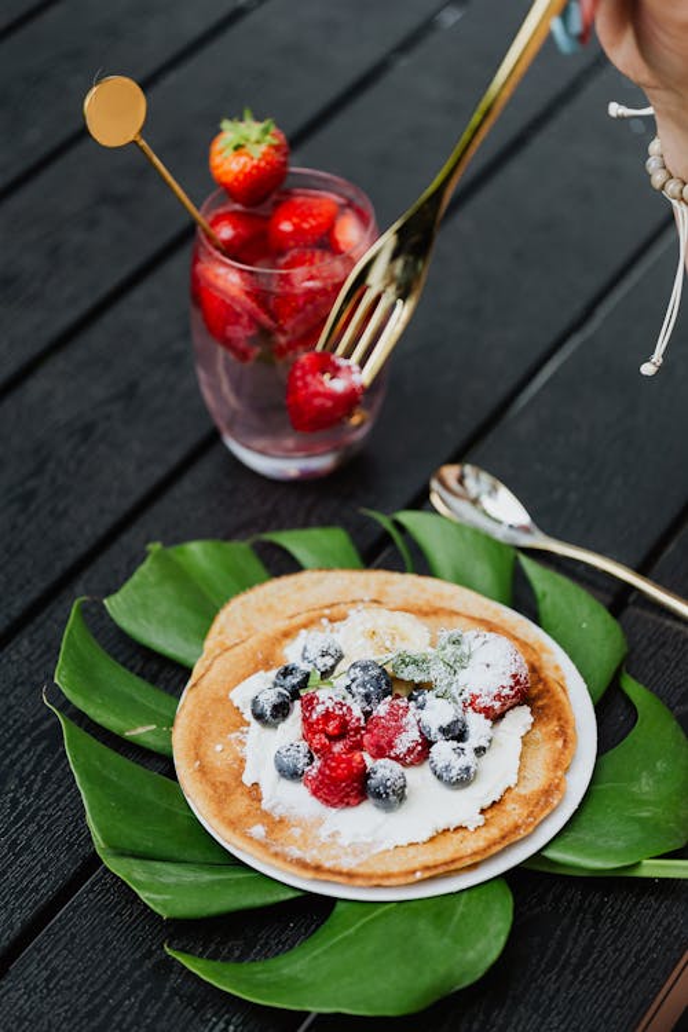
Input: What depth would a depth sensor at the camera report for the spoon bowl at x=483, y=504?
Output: 36.2 inches
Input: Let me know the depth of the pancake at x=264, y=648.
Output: 32.8 inches
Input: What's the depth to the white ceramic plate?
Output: 30.0 inches
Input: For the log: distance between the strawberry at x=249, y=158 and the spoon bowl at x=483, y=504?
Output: 7.2 inches
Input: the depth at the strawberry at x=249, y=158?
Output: 35.0 inches
